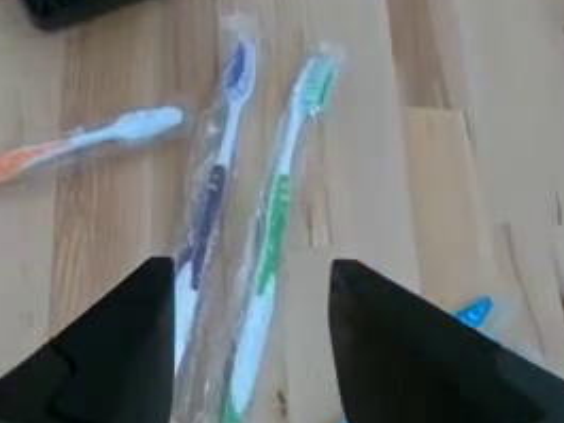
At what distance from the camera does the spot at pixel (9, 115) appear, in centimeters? 30.2 cm.
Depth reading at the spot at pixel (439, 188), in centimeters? 36.7 cm.
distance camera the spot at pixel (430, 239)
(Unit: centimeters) 35.7 cm.
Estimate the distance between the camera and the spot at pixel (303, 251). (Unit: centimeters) 33.2 cm.
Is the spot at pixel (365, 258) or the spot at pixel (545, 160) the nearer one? The spot at pixel (365, 258).
